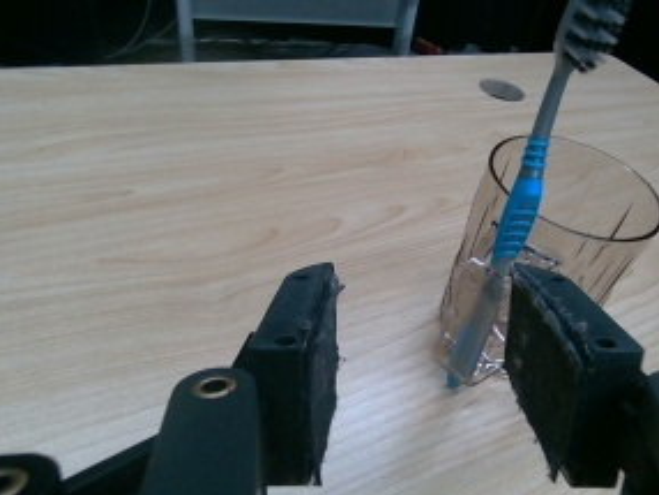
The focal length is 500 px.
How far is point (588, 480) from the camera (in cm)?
7.9
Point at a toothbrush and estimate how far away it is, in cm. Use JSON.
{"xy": [591, 24], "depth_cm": 14.2}
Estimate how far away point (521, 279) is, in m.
0.101
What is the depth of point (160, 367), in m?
0.232
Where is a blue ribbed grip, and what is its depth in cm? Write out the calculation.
Position in the image: (519, 212)
Edges: (501, 266), (546, 140)
Apparent size = √((546 - 501)² + (266 - 140)²) = 134 px
Actual size ≈ 5.0 cm
Depth = focal length × actual size / apparent size = 500 × 5.0 / 134 = 18.7 cm
